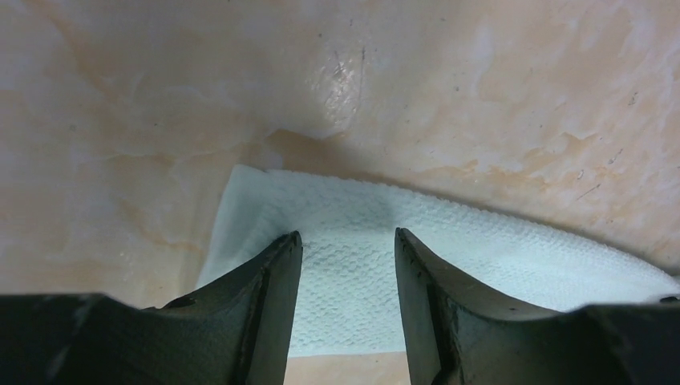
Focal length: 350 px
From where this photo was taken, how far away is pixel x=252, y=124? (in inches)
4.7
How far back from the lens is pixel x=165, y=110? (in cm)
10.8
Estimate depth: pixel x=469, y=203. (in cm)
18.2
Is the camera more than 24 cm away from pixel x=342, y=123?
No
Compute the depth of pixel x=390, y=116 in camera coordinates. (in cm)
13.8
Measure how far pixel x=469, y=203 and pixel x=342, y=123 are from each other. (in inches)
3.5
